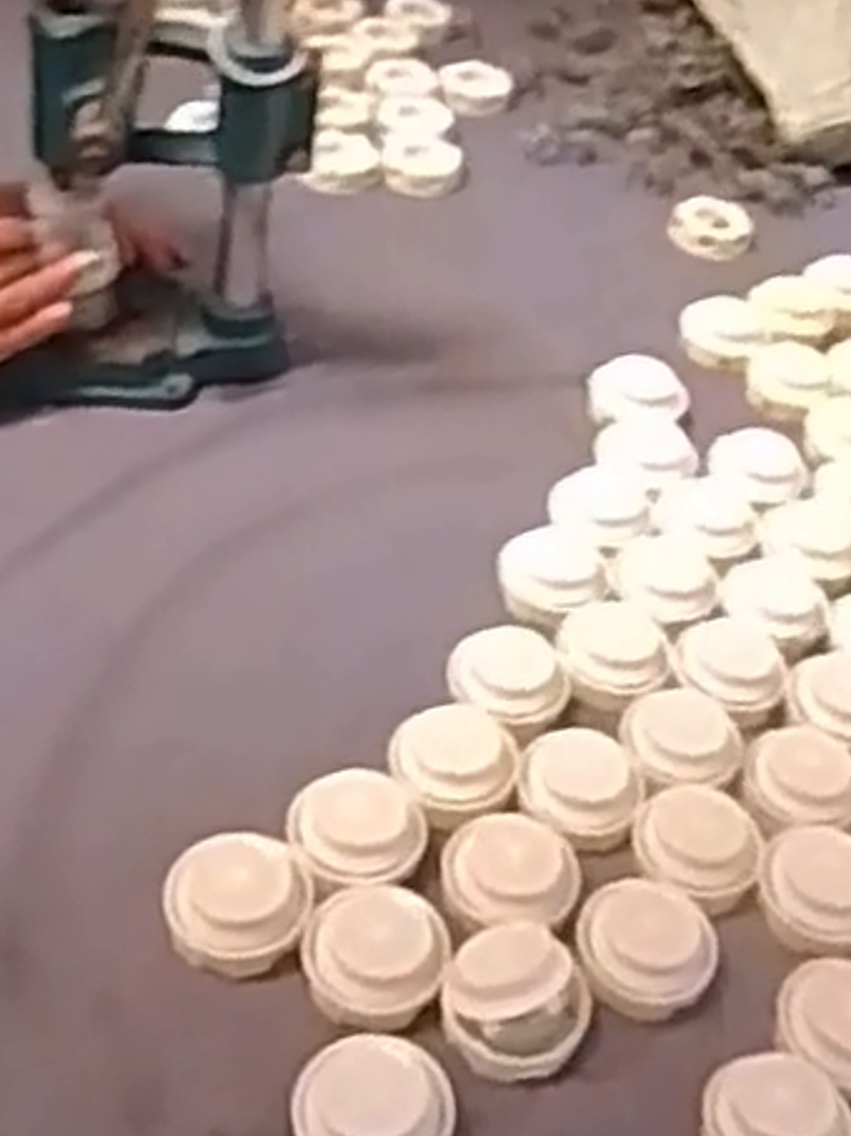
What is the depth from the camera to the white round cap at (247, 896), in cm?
69.0
